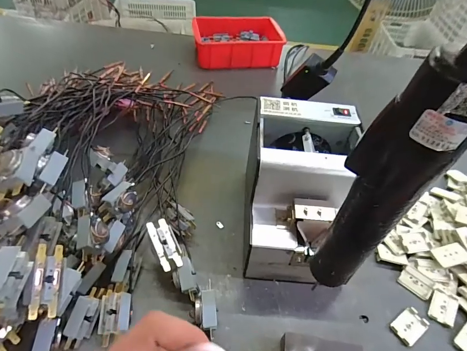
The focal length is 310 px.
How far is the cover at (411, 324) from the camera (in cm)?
35.7
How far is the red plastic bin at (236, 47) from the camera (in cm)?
73.8
